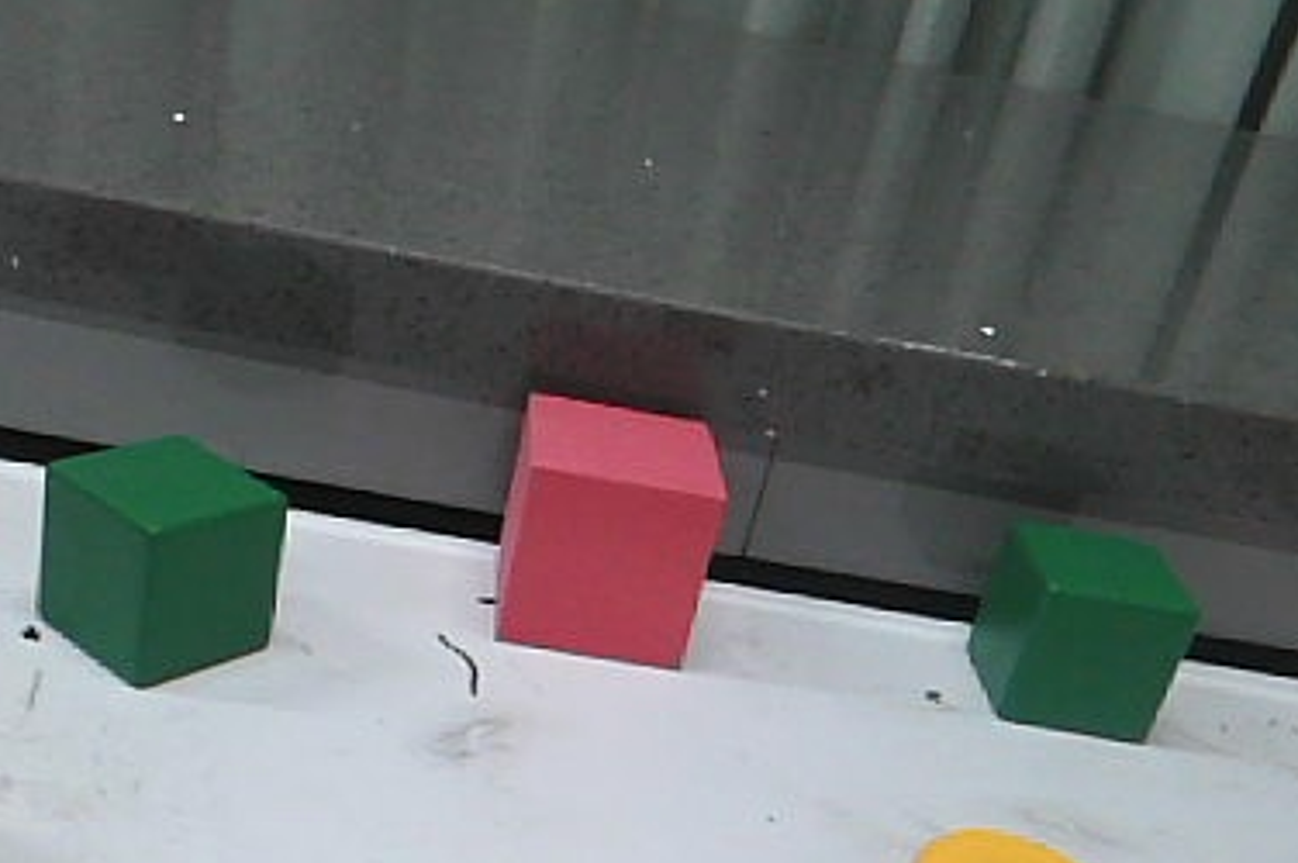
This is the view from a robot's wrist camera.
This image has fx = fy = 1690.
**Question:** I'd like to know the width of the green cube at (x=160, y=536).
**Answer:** About 64 millimeters

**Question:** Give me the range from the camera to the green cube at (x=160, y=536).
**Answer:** About 440 millimeters

